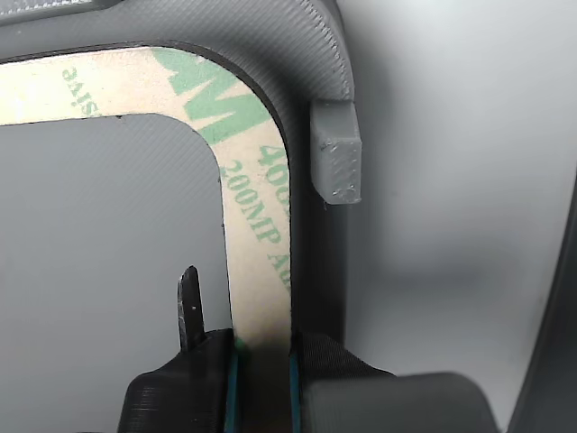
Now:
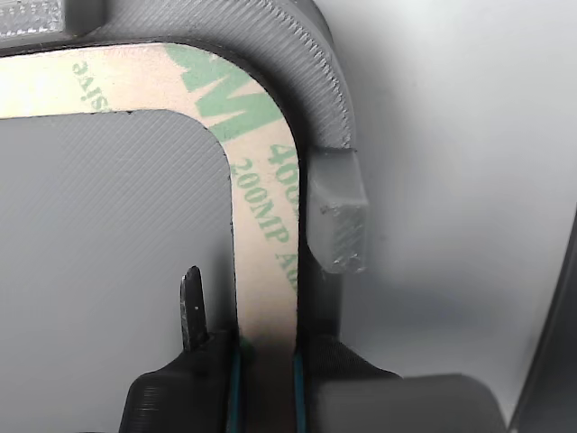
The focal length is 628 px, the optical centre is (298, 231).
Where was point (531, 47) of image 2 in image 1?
[523, 16]
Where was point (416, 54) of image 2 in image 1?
[415, 25]
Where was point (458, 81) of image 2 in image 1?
[456, 49]
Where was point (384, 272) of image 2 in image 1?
[395, 231]
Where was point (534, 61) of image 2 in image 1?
[526, 30]
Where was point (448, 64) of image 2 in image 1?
[446, 33]
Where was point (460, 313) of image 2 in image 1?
[469, 271]
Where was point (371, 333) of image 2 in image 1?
[385, 290]
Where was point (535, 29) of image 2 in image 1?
out of view
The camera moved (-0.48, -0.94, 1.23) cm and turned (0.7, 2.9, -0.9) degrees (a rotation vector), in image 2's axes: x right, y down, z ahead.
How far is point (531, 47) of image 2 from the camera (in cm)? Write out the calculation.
In image 1: (523, 16)
Lens distortion: too large to triangulate
Depth by eye ≈ 14.8 cm
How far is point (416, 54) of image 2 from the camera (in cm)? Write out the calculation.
In image 1: (415, 25)
Lens distortion: too large to triangulate
Depth by eye ≈ 14.9 cm
